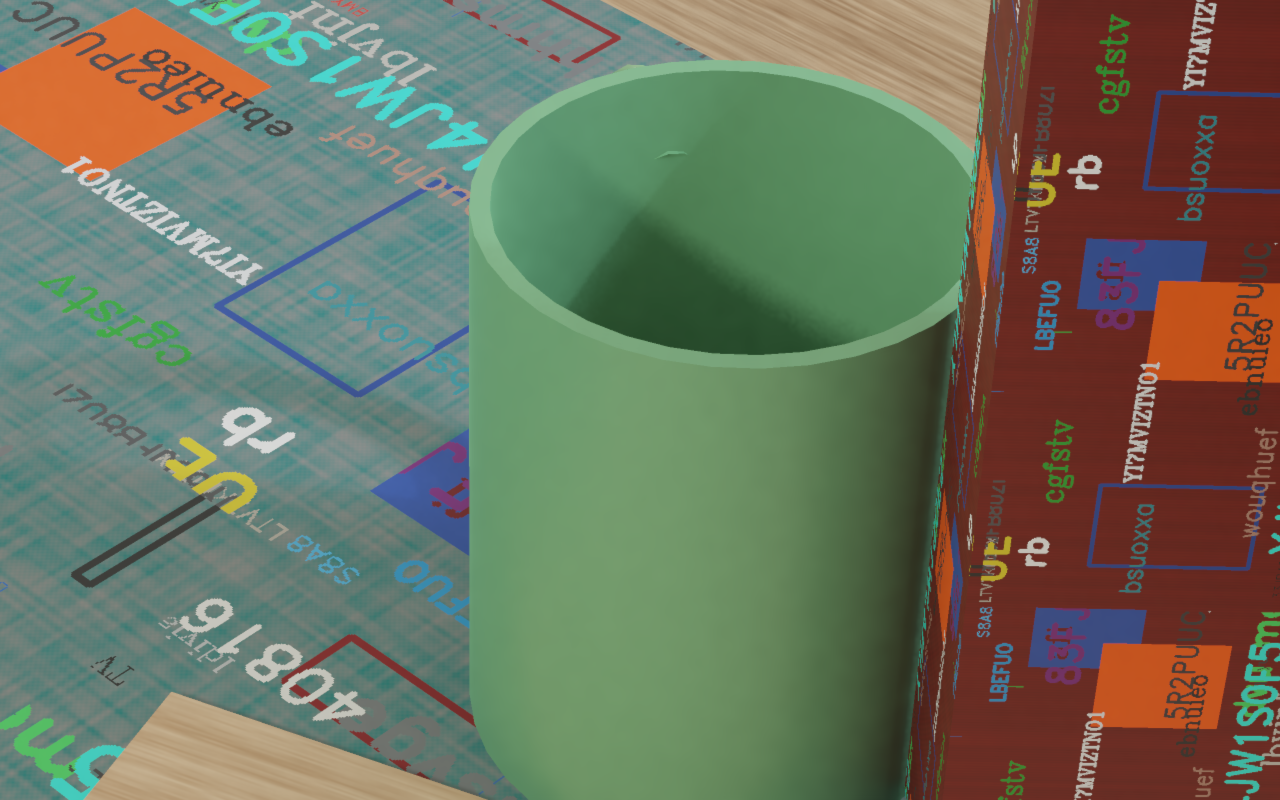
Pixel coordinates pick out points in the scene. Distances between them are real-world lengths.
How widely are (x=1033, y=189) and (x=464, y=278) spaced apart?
23.9 centimetres

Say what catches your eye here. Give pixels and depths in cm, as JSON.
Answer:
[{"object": "mug", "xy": [697, 486], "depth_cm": 47.6}]

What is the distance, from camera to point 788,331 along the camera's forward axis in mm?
549

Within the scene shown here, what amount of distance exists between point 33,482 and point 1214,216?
9.77 inches

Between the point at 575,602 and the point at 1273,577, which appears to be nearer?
the point at 1273,577

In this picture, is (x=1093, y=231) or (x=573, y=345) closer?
(x=1093, y=231)

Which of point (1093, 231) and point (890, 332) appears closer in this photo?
point (1093, 231)

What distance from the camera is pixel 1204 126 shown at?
1.339ft

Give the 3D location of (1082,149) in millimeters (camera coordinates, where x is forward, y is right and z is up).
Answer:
(410, 53, 30)

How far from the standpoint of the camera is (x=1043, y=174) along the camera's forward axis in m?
0.41

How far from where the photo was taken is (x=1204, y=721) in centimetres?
46.9

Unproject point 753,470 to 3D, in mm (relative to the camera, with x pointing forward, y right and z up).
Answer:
(474, 16, -10)

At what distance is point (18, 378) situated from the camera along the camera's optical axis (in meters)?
0.61

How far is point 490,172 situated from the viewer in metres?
0.50

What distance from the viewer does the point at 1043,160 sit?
0.41 metres

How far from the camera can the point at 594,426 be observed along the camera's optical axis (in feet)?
1.56

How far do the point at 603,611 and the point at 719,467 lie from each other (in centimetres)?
3.5

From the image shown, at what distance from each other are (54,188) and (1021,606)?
0.27 meters
